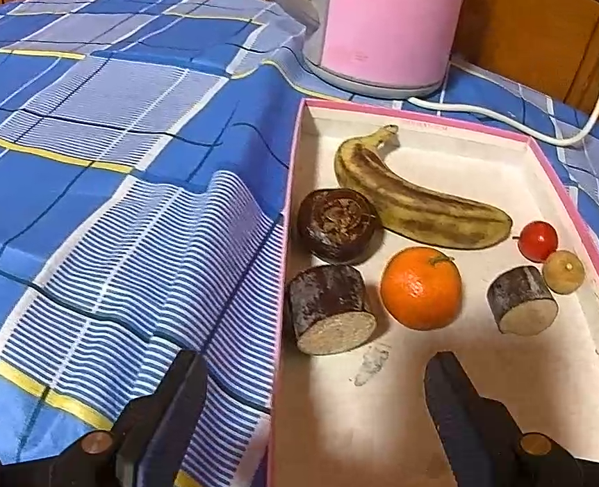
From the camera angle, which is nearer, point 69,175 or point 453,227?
point 453,227

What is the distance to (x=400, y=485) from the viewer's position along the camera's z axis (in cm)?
14.9

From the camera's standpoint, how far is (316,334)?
6.73 inches

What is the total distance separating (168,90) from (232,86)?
57 mm

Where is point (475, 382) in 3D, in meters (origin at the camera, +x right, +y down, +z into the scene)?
(0.084, 0.066, 0.184)

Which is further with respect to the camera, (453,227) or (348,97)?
(348,97)

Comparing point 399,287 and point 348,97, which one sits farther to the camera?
point 348,97

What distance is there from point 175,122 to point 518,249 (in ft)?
0.86

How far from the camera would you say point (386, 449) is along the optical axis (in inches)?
6.31

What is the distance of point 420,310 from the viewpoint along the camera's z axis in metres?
0.18

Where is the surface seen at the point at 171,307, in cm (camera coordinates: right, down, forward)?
(-5.3, 2.6, 17.0)

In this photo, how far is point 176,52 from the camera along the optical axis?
0.39 m

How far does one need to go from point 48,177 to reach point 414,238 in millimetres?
245

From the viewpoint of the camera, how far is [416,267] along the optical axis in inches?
7.31

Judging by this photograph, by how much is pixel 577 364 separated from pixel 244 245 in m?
0.19

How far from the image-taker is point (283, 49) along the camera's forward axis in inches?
14.95

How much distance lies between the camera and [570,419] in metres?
0.17
